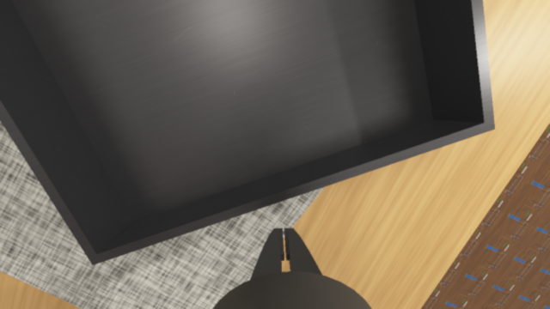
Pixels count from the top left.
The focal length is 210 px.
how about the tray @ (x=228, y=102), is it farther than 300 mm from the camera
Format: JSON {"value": false}
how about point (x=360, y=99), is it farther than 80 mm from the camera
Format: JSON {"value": true}
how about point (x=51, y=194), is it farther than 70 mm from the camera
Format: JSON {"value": true}
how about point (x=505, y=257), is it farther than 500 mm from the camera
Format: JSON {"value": true}
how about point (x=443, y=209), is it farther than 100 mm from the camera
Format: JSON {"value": true}
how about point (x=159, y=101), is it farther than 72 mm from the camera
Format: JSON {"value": true}
